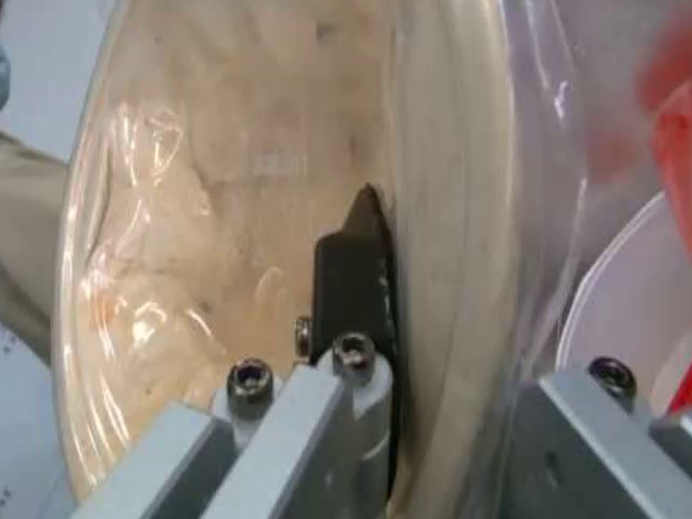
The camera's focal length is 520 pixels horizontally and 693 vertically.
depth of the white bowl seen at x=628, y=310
about 15.4 in
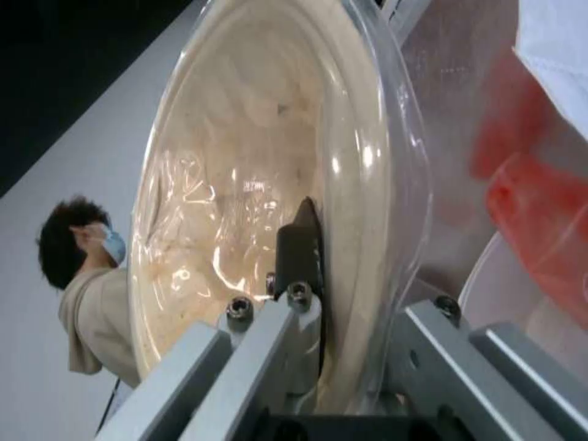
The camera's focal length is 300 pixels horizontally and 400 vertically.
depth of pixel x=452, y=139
about 13.1 in
